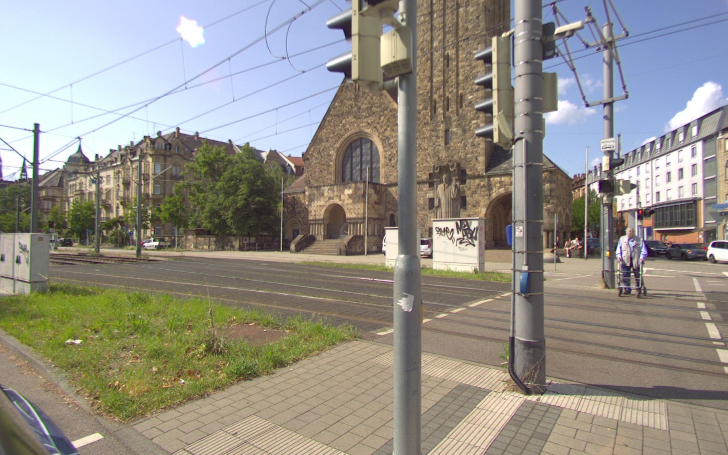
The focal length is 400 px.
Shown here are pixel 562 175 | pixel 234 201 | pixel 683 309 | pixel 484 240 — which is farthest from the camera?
pixel 234 201

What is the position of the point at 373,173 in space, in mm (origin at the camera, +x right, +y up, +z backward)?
(967, 5595, -42014)

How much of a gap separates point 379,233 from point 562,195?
54.5ft

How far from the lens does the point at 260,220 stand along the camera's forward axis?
45.1 meters

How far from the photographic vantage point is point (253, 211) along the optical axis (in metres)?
45.4

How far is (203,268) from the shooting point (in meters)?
18.2

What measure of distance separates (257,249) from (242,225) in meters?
3.95

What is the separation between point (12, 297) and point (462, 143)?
32.6m

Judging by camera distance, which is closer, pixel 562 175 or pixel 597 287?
pixel 597 287

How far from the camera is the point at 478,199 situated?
3423 centimetres

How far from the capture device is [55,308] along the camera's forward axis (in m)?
6.66

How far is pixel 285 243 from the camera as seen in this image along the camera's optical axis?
48.8 metres

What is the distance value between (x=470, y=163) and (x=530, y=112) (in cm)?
3239

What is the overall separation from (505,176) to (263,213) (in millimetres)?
26959

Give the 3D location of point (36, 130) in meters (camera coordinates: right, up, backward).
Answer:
(-18.08, 5.20, -21.26)

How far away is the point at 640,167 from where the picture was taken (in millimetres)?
75882

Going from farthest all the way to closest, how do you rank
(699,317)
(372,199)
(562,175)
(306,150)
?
(306,150) > (372,199) > (562,175) > (699,317)

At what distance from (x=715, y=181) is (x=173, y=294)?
69.6 m

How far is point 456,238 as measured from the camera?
1545 cm

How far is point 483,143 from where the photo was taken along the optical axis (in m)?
34.1

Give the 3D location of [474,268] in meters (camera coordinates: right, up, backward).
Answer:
(4.12, -1.49, -14.96)
